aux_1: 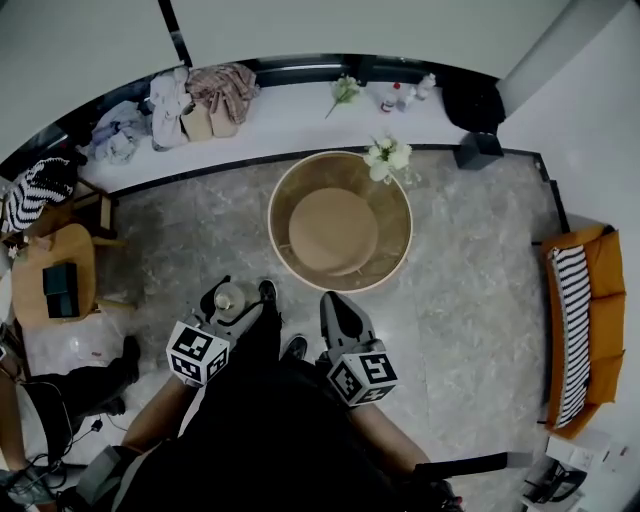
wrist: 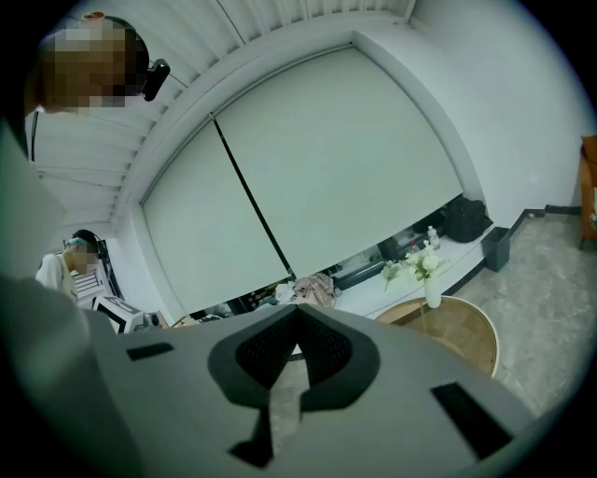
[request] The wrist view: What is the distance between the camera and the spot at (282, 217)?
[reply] 114 cm
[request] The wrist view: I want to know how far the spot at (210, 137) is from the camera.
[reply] 116 cm
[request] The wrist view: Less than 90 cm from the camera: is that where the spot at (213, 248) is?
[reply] nope
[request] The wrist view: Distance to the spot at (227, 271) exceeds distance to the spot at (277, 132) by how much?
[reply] 26 cm
